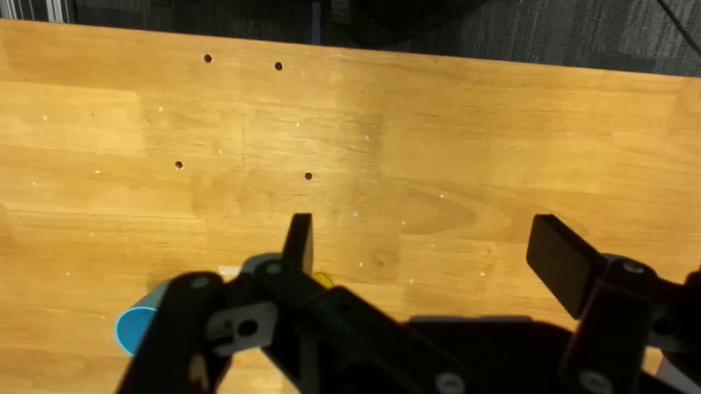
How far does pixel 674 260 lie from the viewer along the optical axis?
20.65 inches

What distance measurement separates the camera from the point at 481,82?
46.4cm

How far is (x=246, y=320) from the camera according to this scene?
11.2 centimetres

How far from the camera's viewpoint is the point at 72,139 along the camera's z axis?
497 mm

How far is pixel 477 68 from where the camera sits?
0.459 meters

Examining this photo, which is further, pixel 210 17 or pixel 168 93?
pixel 210 17

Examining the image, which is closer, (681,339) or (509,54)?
(681,339)

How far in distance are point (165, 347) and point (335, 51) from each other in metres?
0.426

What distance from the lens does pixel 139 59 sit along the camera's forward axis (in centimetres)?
46.7

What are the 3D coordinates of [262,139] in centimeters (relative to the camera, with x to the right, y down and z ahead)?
(-11.0, -7.2, 49.1)

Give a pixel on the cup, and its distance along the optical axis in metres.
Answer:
[131, 330], 0.508 metres

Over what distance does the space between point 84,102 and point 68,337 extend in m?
0.347

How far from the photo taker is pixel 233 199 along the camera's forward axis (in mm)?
514

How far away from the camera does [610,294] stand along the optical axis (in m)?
0.096

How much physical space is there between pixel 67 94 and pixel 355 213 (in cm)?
37.4

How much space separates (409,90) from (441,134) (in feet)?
0.214

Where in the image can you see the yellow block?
(323, 280)

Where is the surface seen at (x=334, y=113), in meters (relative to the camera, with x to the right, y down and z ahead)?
(-0.020, -0.102, 0.479)
